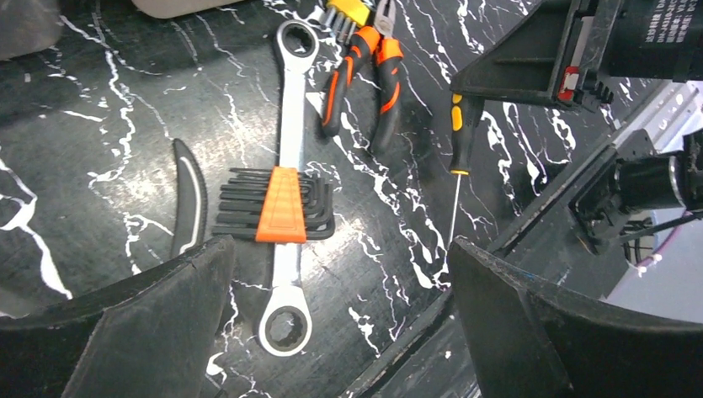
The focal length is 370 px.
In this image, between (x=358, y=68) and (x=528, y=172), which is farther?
(x=528, y=172)

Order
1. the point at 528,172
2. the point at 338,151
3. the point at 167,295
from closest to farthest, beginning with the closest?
1. the point at 167,295
2. the point at 338,151
3. the point at 528,172

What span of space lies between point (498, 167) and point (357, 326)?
0.678ft

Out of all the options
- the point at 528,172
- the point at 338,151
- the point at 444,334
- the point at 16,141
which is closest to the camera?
the point at 16,141

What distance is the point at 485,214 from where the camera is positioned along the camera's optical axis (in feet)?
1.112

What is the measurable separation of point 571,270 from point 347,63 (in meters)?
0.317

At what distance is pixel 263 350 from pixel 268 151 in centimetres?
13.2

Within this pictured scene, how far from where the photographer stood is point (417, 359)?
0.945ft

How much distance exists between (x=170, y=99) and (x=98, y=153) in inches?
2.07

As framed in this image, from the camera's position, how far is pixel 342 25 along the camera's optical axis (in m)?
0.290

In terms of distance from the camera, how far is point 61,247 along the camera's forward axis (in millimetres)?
191

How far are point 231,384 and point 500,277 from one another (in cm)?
19.1

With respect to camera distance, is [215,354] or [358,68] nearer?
[215,354]

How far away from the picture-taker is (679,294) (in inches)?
18.79

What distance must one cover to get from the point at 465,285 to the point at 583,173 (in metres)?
0.373

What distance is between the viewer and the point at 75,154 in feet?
0.655

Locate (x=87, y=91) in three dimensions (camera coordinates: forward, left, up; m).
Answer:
(0.206, 0.152, 0.062)

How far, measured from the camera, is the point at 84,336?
0.208ft

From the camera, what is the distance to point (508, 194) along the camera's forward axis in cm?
35.7

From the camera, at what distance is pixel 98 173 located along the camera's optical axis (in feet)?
0.667

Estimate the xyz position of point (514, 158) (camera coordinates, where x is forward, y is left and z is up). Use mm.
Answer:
(367, -164, 41)

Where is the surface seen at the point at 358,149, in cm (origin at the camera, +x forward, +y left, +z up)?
(28.5, -0.5, 3.9)

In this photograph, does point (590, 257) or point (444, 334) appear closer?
point (444, 334)
